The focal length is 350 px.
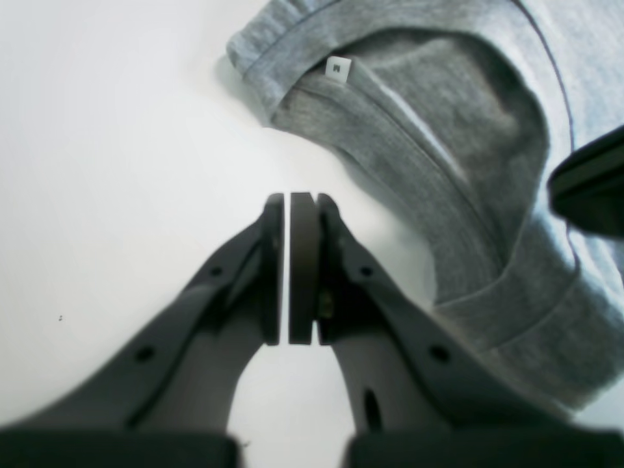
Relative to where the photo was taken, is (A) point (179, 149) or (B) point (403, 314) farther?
(A) point (179, 149)

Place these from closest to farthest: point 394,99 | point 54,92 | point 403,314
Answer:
point 403,314 < point 394,99 < point 54,92

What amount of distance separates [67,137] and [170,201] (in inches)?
3.15

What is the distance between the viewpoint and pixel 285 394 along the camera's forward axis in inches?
6.74

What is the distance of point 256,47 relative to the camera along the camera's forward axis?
18.2 cm

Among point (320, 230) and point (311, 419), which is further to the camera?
point (311, 419)

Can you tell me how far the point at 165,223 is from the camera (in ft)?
0.622

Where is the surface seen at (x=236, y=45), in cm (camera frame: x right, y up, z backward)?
(-4.0, 10.0, -18.7)

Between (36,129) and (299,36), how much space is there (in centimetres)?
16.9

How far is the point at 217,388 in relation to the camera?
78mm

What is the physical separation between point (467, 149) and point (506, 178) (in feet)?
0.067

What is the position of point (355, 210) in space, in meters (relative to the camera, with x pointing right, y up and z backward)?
(0.022, 0.012, -0.181)

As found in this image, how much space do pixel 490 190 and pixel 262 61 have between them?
128 millimetres

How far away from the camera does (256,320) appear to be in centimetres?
9.4

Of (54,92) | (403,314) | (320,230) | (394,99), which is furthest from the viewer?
(54,92)

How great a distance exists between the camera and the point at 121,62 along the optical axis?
0.206m

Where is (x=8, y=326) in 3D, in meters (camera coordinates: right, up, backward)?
(-0.174, -0.053, -0.193)

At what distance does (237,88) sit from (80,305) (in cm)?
14.9

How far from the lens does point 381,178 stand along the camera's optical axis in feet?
0.593

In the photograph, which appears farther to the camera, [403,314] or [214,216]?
[214,216]

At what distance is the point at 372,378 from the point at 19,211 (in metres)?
0.229

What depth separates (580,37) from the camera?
5.98 inches

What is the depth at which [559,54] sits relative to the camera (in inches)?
5.79
